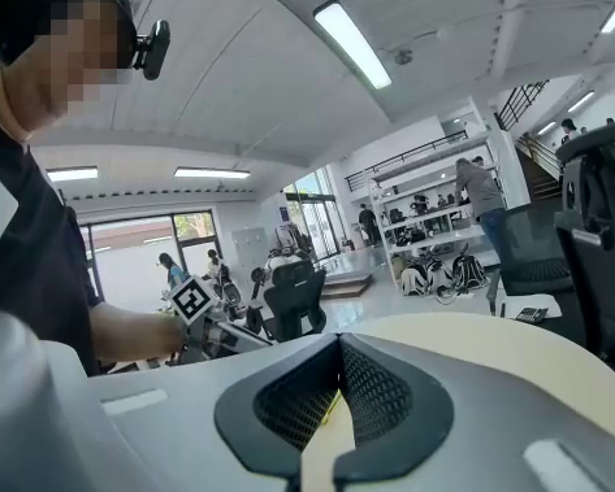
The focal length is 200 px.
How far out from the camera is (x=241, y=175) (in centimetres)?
314.9

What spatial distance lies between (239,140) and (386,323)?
3.111 meters

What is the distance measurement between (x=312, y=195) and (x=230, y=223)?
2.207m

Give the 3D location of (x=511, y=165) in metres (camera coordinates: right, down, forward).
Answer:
(2.837, -1.143, 1.752)

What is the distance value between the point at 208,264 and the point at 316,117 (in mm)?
3727

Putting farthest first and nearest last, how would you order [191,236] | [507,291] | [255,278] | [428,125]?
[428,125] → [191,236] → [255,278] → [507,291]

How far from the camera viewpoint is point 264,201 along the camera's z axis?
5.295 m

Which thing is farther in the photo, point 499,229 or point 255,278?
point 255,278

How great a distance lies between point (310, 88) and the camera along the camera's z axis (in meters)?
1.974

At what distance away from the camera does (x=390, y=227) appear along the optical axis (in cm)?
271.4

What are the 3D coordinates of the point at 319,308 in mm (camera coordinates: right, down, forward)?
(98, 565, 1735)

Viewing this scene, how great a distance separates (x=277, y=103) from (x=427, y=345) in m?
2.742

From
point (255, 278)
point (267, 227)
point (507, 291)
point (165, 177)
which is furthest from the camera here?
point (267, 227)

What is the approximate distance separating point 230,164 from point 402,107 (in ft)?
10.577

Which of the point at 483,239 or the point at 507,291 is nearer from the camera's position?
the point at 507,291

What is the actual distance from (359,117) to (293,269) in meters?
2.817

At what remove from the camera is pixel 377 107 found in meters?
2.273

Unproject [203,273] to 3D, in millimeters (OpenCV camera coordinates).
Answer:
(-2359, 620, 4284)

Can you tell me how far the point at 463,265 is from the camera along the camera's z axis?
1.937 m

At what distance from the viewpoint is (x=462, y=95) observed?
200.3 cm

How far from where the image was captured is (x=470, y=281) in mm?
1918

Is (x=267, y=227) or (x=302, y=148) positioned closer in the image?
(x=302, y=148)

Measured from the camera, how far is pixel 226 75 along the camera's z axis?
1505mm
